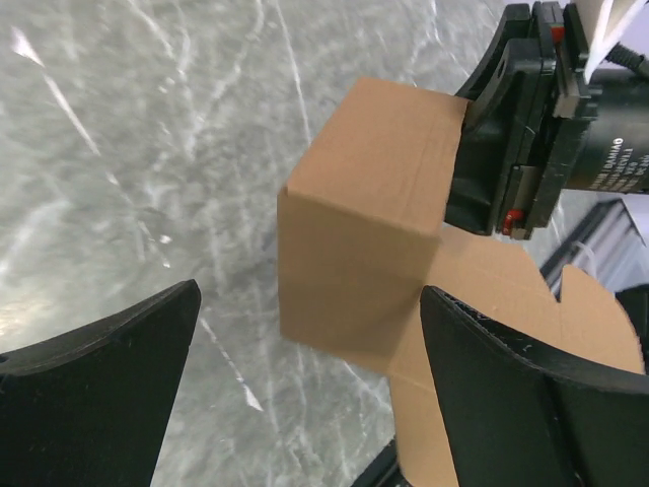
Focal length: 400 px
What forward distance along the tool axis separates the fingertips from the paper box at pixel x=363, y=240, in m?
roughly 0.014 m
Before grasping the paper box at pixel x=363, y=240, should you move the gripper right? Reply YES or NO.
YES
